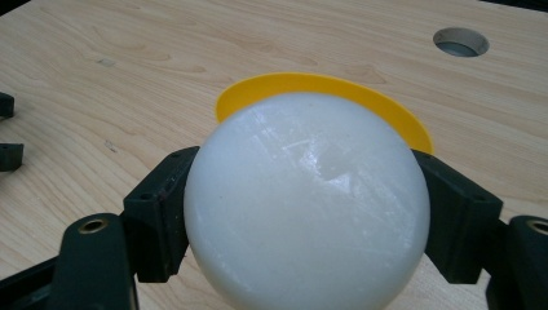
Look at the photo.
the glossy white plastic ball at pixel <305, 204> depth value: 3 in
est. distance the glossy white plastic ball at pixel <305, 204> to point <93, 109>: 11 in
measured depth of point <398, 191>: 3 in
